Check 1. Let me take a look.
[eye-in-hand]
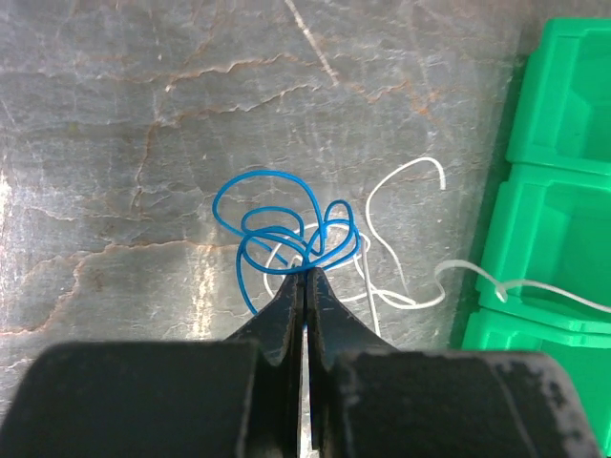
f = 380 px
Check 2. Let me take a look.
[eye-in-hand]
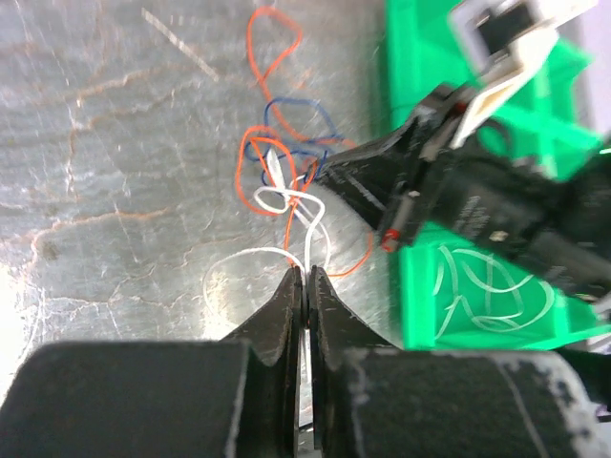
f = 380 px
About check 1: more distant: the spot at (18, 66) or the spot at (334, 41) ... spot at (334, 41)
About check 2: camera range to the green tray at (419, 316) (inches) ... 13.4
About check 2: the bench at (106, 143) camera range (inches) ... 10.0
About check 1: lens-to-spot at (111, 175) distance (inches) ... 6.9
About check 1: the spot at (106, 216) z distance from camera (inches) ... 6.9
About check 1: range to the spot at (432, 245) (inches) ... 11.9
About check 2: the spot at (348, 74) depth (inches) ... 14.7
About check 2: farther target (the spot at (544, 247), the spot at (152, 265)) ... spot at (152, 265)
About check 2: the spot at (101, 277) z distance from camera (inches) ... 9.6
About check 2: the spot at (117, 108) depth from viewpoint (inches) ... 10.2
